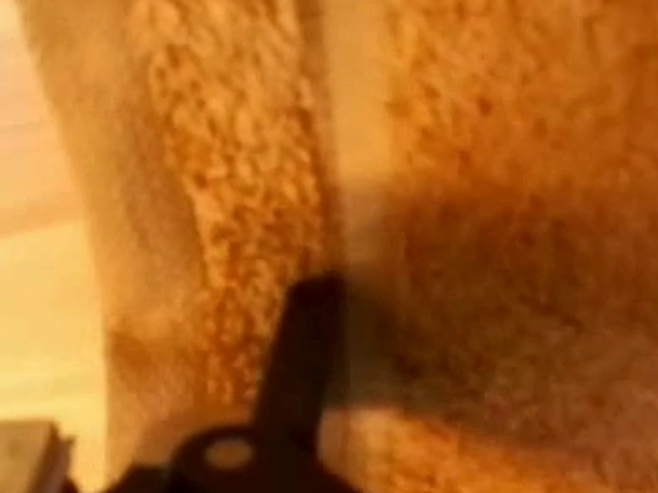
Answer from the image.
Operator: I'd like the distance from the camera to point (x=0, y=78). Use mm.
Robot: 175 millimetres
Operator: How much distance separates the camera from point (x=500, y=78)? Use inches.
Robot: 5.0 inches
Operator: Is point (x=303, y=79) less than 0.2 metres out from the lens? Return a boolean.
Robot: true
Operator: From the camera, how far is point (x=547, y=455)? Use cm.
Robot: 14.9 centimetres
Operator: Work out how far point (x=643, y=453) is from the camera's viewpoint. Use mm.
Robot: 143 millimetres
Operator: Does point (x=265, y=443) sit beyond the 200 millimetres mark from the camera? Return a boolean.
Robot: false
